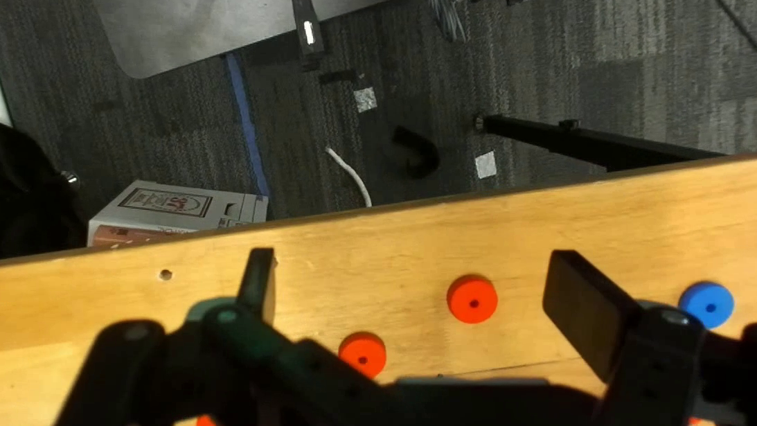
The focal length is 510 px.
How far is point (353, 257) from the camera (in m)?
0.378
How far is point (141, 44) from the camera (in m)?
0.466
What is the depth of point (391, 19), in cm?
117.1
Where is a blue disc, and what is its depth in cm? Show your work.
Pixel: (705, 301)
Opposite edges: (688, 287), (728, 317)
Size in pixels = sqrt((728 - 688)**2 + (317 - 287)**2) = 50 px
Real size ~ 3.8 cm
Distance = focal length * real size / size in pixels = 510 * 3.8 / 50 = 38.8 cm
